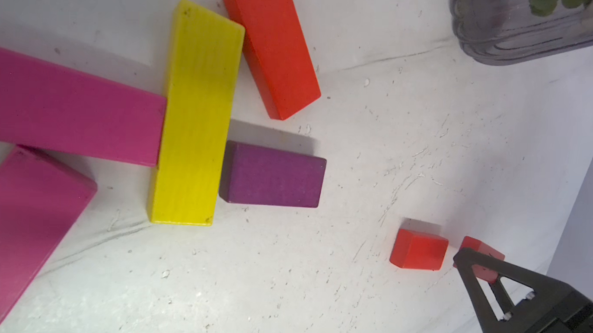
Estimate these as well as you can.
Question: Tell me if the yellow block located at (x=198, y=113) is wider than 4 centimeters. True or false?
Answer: false

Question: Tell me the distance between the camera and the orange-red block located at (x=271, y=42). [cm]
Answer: 14.0 centimeters

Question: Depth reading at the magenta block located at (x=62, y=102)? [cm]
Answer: 10.3 centimeters

